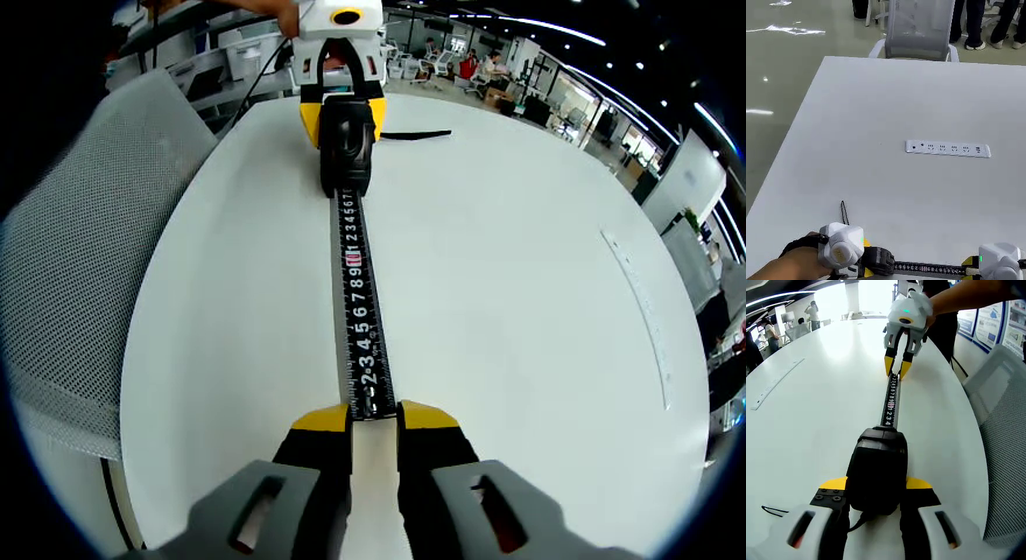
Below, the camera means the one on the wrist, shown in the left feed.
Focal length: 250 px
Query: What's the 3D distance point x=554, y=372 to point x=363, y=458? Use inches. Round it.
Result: 6 in
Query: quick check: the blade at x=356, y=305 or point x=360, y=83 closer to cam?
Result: the blade at x=356, y=305
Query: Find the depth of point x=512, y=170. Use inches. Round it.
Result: 12 in
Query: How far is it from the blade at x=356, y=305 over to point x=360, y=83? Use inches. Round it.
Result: 9 in
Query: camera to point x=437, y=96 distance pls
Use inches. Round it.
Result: 111 in
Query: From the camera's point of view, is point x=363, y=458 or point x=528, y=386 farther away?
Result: point x=528, y=386
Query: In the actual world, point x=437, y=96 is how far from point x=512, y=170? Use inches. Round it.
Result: 150 in
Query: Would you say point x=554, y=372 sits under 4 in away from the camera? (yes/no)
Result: no
